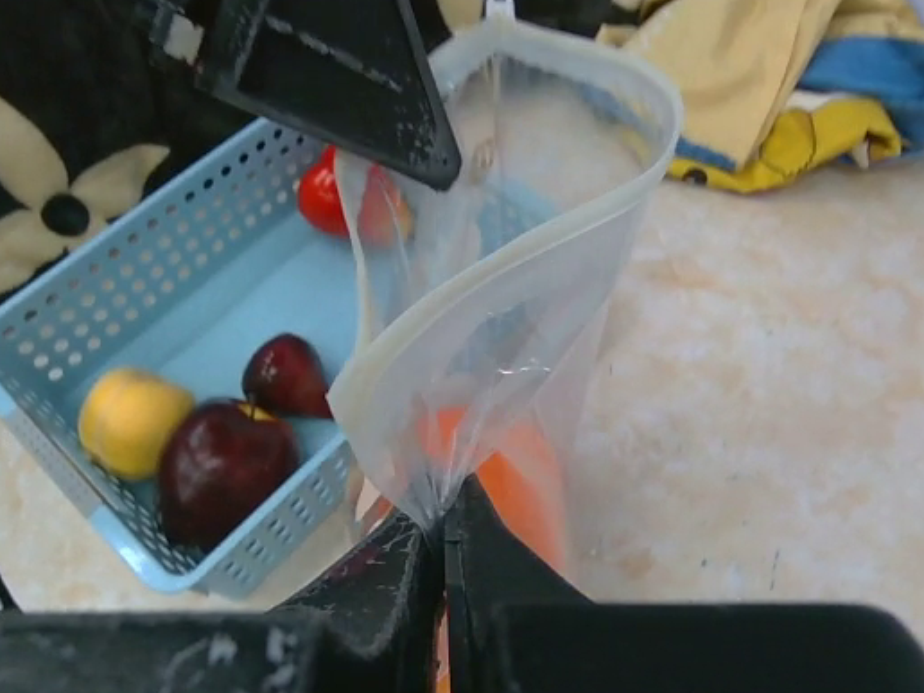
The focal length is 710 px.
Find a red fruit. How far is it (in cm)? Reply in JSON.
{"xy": [282, 383], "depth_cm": 40.8}
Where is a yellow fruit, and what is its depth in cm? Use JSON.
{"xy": [131, 412], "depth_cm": 38.7}
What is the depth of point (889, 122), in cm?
48.2
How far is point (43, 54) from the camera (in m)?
0.425
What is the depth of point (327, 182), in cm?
47.2
